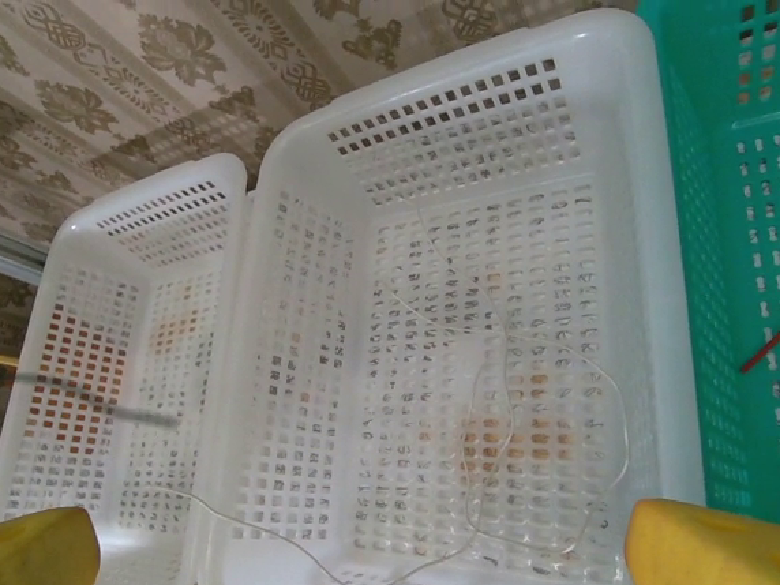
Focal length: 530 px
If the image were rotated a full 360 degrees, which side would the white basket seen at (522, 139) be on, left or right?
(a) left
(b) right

b

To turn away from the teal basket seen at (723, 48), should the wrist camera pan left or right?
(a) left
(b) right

a

